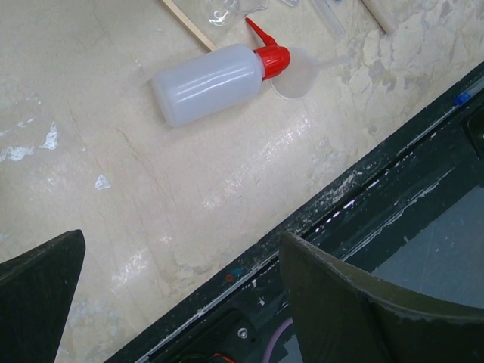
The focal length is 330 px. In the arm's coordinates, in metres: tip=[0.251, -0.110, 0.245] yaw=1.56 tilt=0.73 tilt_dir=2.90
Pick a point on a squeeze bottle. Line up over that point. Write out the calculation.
Squeeze bottle: at (212, 83)
Going straight down, the gripper lands at: (147, 176)
Offset right in the image ≈ 0.061 m
Offset up in the image ≈ 0.098 m
Image right, in the arm's axes = (cos(yaw), sin(yaw)) = (cos(1.56), sin(1.56)) = (0.011, 1.000)
Image up, in the arm's axes = (-sin(yaw), cos(yaw)) = (-1.000, 0.011)
Move = offset right × image right + offset up × image up = 0.061 × (0.011, 1.000) + 0.098 × (-1.000, 0.011) = (-0.097, 0.062) m
New position = tip + move = (0.251, -0.110) + (-0.097, 0.062) = (0.154, -0.048) m
Length of the move = √((-0.097)² + 0.062²) = 0.115 m
Lined up already (within 0.02 m)? 0.115 ≥ 0.02, so no
